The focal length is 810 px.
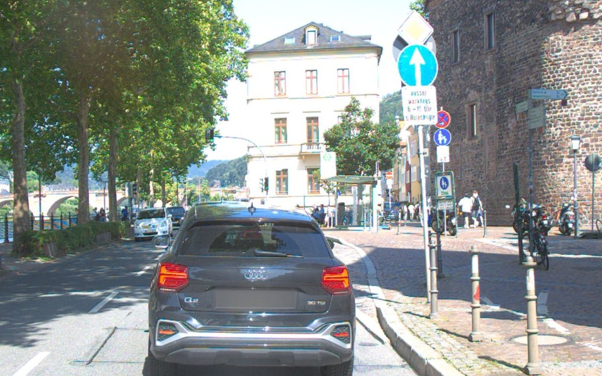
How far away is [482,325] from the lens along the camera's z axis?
353 inches

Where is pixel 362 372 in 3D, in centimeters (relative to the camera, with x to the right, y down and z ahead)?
(52, 149, 690)

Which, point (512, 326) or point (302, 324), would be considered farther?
point (512, 326)

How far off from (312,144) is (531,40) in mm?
28627

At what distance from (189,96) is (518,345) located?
1419 inches

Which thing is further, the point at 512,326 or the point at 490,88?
the point at 490,88

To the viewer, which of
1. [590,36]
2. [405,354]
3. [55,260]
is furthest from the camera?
[590,36]

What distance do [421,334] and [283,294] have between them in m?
2.73

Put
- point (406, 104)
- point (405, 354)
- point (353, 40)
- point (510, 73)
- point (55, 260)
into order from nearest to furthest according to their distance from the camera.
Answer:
point (405, 354) → point (406, 104) → point (55, 260) → point (510, 73) → point (353, 40)

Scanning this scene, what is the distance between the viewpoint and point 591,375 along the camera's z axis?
6.56 meters

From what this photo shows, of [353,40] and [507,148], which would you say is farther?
[353,40]

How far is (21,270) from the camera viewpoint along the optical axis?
20486 millimetres

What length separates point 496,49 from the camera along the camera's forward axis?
46.7 m

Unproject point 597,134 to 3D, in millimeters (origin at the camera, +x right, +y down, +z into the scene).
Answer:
(14094, -2410, 39959)

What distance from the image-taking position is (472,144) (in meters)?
49.9

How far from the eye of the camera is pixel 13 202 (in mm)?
26569

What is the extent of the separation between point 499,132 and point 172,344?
41978mm

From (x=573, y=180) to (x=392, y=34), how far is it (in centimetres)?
2976

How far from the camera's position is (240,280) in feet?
20.3

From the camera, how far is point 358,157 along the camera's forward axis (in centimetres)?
4356

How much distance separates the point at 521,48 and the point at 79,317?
121 ft

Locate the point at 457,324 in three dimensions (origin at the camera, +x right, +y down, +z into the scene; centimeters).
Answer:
(172, 143, 906)

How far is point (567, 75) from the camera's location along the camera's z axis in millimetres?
40779
